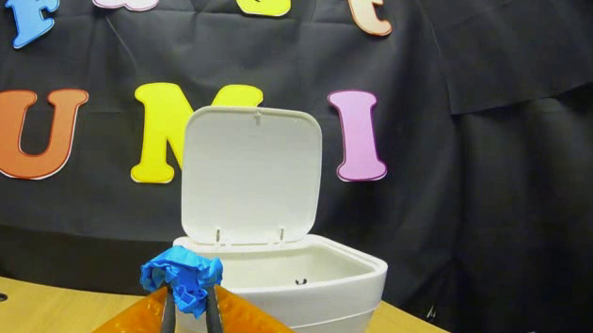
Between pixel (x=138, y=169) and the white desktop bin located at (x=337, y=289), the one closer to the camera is the white desktop bin located at (x=337, y=289).
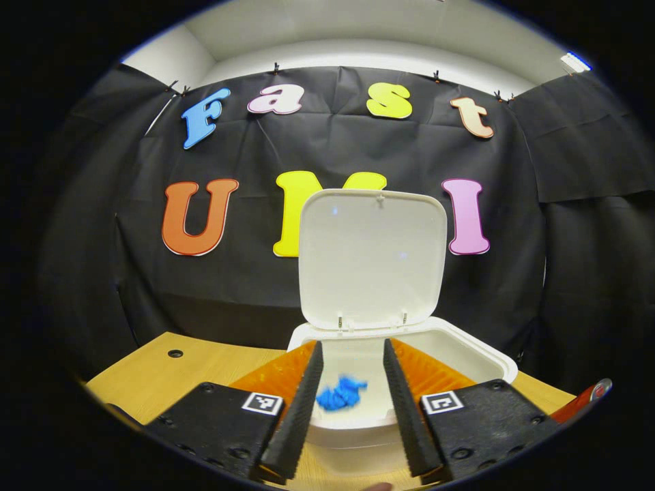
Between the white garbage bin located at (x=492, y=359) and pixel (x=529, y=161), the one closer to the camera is the white garbage bin located at (x=492, y=359).
